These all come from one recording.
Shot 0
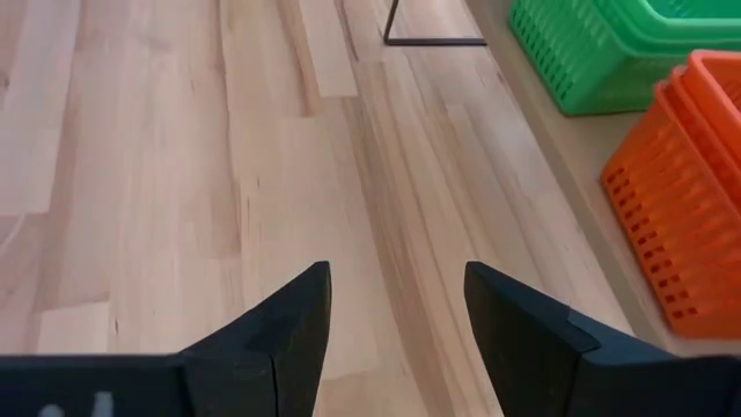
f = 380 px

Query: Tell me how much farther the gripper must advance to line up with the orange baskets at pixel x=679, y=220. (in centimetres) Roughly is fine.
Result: 5 cm
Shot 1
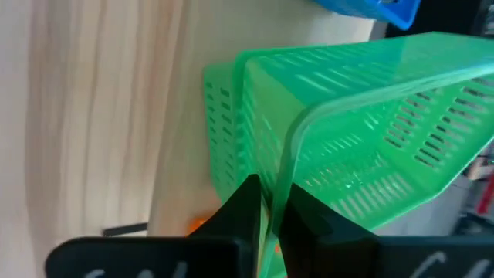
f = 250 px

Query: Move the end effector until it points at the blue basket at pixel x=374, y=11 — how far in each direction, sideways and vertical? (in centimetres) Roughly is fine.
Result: Right: 7 cm and up: 8 cm
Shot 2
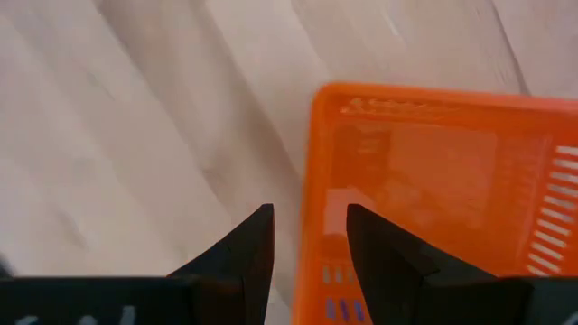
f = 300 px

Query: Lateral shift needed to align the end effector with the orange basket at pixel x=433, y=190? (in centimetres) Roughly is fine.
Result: Right: 7 cm
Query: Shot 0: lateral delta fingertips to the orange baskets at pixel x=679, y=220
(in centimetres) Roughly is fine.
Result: Right: 12 cm
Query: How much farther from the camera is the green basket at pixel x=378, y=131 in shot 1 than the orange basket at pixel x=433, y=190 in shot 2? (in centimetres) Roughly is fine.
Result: 4 cm
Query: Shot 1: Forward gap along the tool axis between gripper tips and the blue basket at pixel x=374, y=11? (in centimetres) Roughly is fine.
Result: 9 cm
